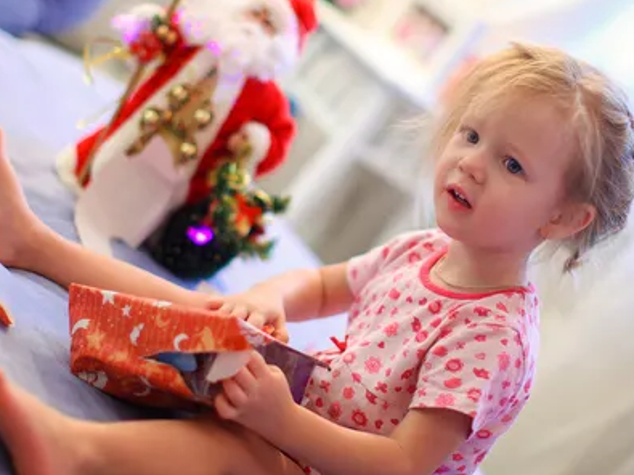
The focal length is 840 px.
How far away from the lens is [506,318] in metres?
0.79

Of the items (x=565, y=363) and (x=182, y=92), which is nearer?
(x=182, y=92)

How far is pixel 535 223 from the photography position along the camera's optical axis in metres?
0.81

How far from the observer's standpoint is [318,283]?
1045 millimetres

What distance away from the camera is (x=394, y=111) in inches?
85.6

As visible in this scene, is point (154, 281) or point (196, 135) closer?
point (154, 281)

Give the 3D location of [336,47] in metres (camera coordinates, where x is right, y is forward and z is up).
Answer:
(0.05, 2.30, 0.52)

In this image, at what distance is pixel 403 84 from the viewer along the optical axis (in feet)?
6.87

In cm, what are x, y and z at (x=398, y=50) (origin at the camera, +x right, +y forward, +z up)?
(23, 240, 53)

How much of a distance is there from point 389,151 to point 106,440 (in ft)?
5.44

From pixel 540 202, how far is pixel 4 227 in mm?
536

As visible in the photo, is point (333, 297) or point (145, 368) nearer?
point (145, 368)

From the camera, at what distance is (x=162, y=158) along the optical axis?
1.19 metres

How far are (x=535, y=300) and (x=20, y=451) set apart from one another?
0.52m

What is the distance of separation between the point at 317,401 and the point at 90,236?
0.42m

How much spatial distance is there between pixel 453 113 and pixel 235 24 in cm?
40

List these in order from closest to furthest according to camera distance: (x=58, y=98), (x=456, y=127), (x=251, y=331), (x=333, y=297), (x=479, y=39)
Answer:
(x=251, y=331) → (x=456, y=127) → (x=333, y=297) → (x=58, y=98) → (x=479, y=39)

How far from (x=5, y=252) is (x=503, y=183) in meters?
0.50

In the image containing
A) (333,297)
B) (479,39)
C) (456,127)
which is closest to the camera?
(456,127)

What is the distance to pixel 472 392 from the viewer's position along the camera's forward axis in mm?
730

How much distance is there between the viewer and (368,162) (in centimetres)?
223

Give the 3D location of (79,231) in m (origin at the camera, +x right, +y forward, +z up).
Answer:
(-0.31, 1.09, 0.01)

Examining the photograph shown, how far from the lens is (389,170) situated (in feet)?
7.22
